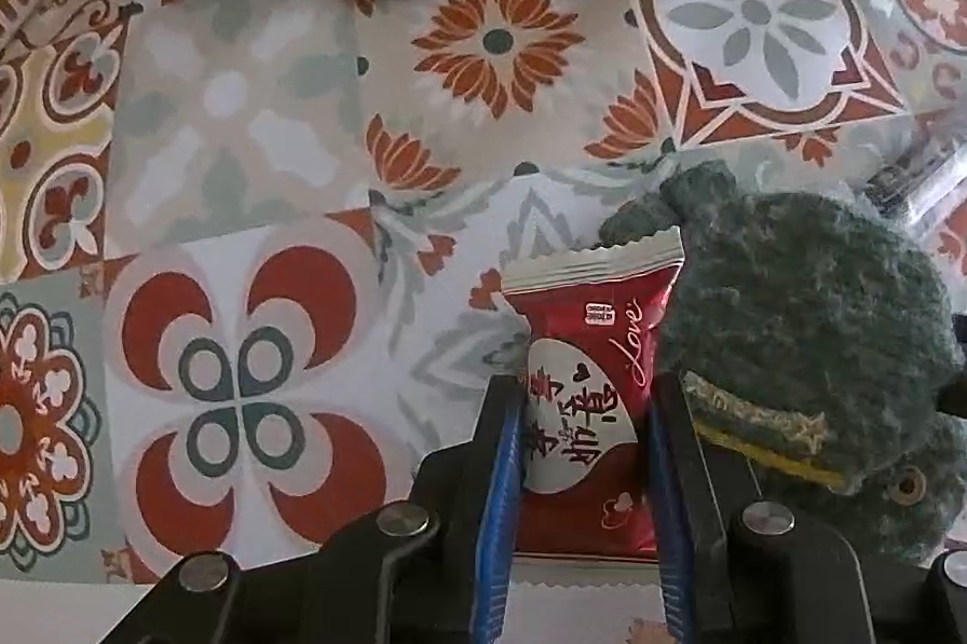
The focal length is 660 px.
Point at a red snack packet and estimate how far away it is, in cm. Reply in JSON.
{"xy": [593, 310], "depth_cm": 11.3}
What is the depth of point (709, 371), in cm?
14.5
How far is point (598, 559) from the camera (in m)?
0.11
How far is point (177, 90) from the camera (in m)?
0.19
